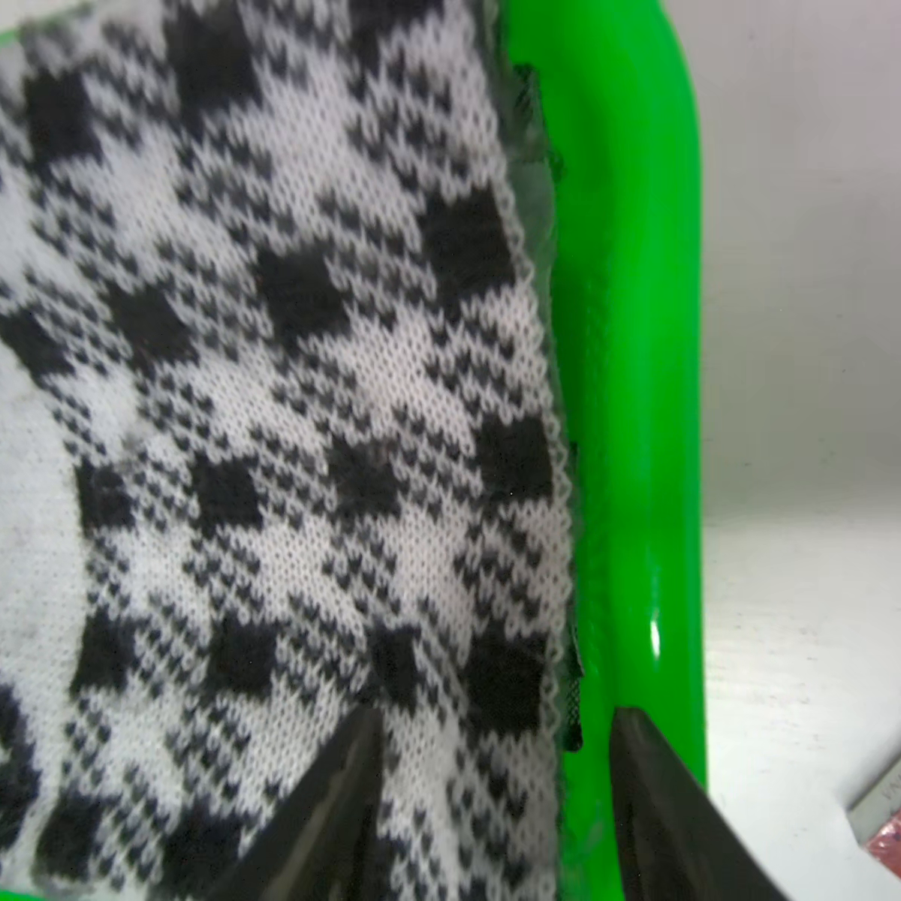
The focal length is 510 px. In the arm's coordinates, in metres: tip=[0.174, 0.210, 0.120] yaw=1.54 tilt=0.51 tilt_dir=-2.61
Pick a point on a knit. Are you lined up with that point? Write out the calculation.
Knit: at (164, 458)
Going straight down, the gripper lands at: (566, 572)
Error right in the picture ≈ -0.097 m
Error up in the picture ≈ 0.046 m
Picture right, in the arm's axes = (cos(yaw), sin(yaw)) = (cos(1.54), sin(1.54)) = (0.031, 1.000)
Picture up, in the arm's axes = (-sin(yaw), cos(yaw)) = (-1.000, 0.031)
Move = error right * picture right + error up * picture up = -0.097 * (0.031, 1.000) + 0.046 * (-1.000, 0.031) = (-0.049, -0.096) m
Target = tip + move = (0.174, 0.210) + (-0.049, -0.096) = (0.125, 0.114) m
Length of the move = sqrt((-0.049)^2 + (-0.096)^2) = 0.108 m
Lined up (within 0.02 m)? 0.108 >= 0.02, so no
